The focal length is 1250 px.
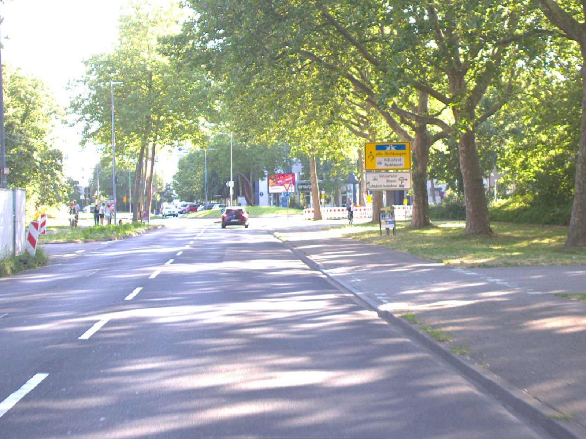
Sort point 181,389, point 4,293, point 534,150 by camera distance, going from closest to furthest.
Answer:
point 181,389, point 4,293, point 534,150

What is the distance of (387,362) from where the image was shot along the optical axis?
13.3m

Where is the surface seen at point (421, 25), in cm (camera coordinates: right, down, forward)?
(373, -563, 3656)

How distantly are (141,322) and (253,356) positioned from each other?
170 inches

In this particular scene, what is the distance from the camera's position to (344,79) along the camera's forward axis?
46185 millimetres

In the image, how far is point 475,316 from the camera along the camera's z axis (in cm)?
1793

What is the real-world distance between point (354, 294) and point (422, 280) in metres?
3.28

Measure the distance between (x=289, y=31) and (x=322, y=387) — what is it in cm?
3178

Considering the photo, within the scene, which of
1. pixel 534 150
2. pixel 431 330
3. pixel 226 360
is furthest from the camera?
pixel 534 150

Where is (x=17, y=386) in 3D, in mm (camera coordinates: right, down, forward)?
(-2625, 1579, 11887)

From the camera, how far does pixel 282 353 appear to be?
1417 centimetres

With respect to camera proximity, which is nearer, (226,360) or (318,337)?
(226,360)

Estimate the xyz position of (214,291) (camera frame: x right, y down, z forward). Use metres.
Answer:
(-1.54, 1.38, 24.37)

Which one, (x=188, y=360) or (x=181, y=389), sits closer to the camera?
(x=181, y=389)

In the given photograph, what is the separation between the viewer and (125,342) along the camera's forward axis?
15433 mm

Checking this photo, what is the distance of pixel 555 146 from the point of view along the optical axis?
236 feet

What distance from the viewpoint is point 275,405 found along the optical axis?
1051 centimetres

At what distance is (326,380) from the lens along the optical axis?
12047 mm

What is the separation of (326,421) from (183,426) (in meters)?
1.11

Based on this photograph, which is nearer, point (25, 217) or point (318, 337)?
point (318, 337)

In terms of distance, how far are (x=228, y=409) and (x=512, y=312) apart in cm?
912

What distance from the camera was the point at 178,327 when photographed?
17.3 meters

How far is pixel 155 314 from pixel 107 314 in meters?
0.80
